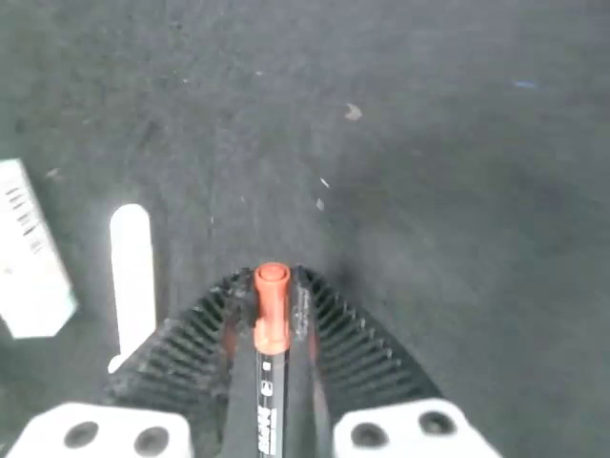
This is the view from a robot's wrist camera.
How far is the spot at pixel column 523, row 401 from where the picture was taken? around 17.8 cm
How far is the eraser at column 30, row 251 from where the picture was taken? around 14.0 cm
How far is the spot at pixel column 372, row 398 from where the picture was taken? around 8.4 cm
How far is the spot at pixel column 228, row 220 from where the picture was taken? around 14.7 cm
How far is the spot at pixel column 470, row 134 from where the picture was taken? around 13.2 cm
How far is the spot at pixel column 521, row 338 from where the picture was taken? around 16.5 cm
